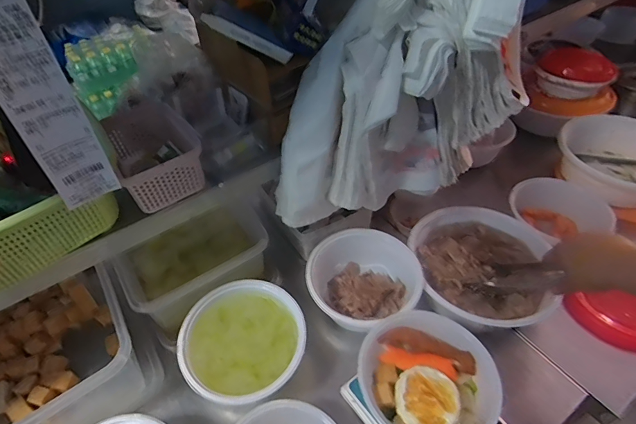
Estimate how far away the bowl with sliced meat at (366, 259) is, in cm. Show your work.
Edge pixels: (305, 280), (424, 280)
Physical size ≈ 20.0 cm
Size in the image = 424 − 305 = 119 px
Focal length ≈ 380 px
Distance from the camera = focal length × physical size ÷ size in the image = 380 × 20.0 ÷ 119 = 63.9 cm
